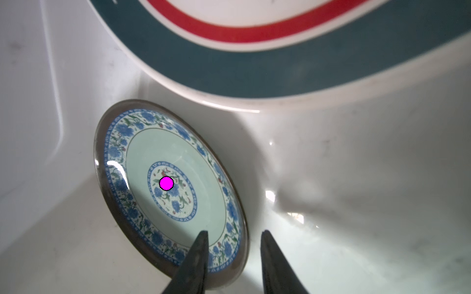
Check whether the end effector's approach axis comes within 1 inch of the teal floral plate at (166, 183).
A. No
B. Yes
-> A
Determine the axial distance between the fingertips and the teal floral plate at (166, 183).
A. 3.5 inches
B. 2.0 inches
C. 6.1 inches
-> B
